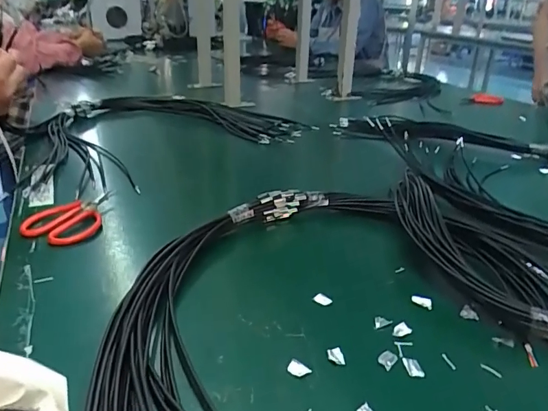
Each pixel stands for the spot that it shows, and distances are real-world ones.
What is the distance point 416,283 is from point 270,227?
184 millimetres

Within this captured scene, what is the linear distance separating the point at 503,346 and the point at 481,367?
3.7 cm

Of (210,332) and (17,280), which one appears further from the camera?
(17,280)

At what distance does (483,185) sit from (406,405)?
0.487 m

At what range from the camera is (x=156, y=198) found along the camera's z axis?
4.236ft

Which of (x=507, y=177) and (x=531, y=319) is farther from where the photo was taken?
(x=507, y=177)

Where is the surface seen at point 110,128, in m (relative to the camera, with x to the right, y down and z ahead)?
(-0.409, -0.193, 1.108)

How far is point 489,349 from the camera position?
354 millimetres

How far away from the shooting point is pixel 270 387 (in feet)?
1.013

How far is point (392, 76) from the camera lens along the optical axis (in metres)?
1.588

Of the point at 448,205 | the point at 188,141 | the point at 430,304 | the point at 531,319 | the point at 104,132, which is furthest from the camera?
the point at 104,132

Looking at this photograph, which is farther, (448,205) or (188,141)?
(188,141)

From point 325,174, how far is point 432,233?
0.612 meters

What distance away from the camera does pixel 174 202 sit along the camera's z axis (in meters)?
1.268

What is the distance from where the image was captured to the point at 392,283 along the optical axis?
0.432 metres

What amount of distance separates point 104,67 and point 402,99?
3.930 feet

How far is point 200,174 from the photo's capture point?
44.10 inches

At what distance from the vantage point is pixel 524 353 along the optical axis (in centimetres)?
35.3

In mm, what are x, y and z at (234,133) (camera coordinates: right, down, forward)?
(-82, -150, 925)

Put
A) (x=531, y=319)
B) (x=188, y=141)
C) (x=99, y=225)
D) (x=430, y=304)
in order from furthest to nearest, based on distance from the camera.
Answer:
(x=188, y=141), (x=99, y=225), (x=430, y=304), (x=531, y=319)

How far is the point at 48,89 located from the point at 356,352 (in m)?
1.515

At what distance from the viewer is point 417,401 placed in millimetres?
304

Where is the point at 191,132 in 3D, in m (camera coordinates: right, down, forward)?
(-0.187, -0.163, 1.000)
